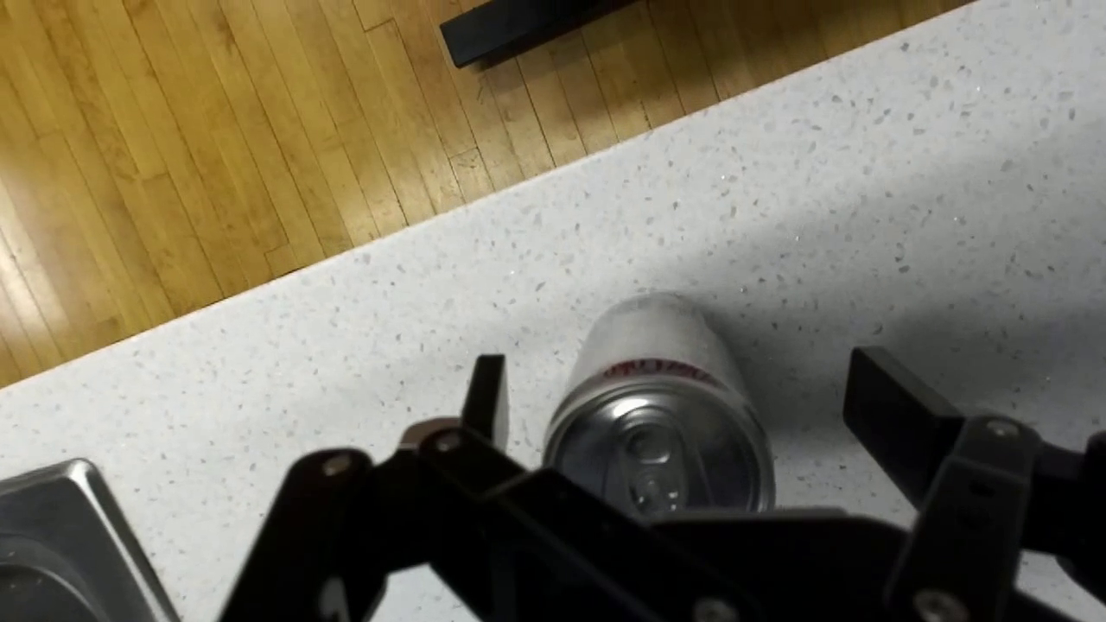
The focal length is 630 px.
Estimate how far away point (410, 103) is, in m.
1.11
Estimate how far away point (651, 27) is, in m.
1.02
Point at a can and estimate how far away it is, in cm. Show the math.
Position in the image: (654, 437)
Opposite edges: (555, 412), (748, 399)
Size in pixels = sqrt((748 - 555)^2 + (412 - 399)^2) = 193 px
Physical size ≈ 4.6 cm
Distance = focal length * physical size / size in pixels = 630 * 4.6 / 193 = 15.0 cm
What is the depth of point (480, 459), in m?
0.11
